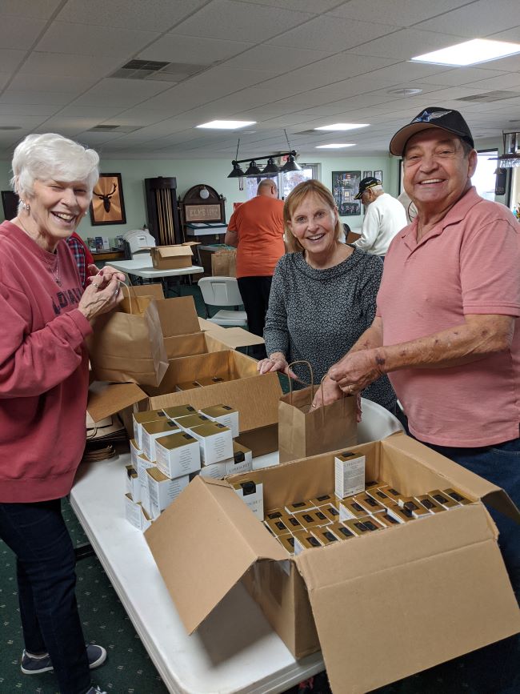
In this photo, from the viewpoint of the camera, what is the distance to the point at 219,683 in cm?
85

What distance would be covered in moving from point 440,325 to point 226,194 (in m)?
11.6

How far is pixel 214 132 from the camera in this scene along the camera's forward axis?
796 cm

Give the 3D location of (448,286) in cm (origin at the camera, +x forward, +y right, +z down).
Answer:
(129, 46, -15)

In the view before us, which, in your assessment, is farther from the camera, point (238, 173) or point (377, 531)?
point (238, 173)

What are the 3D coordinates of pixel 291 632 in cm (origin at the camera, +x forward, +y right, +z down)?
(87, 5, 47)

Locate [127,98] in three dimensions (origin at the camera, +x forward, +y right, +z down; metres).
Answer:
(5.26, -1.31, -2.45)

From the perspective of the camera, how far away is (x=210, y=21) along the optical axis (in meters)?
3.18

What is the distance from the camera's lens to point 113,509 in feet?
4.42

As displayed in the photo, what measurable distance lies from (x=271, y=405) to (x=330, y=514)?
44cm

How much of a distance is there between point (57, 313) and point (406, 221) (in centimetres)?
606

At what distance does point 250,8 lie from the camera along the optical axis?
9.86 ft

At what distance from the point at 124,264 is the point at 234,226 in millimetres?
2664

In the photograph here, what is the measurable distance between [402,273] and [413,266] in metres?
0.05

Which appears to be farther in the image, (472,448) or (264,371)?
(264,371)

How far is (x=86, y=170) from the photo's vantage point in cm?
134

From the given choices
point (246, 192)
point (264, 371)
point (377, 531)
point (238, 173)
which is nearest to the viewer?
point (377, 531)

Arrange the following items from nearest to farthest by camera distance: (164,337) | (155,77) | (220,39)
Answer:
(164,337), (220,39), (155,77)

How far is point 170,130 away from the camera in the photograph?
24.8ft

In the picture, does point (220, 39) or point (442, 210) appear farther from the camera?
point (220, 39)

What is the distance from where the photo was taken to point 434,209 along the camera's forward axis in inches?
55.2

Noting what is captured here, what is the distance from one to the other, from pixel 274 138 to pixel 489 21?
5.93 metres

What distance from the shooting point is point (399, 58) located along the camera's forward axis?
4.23m
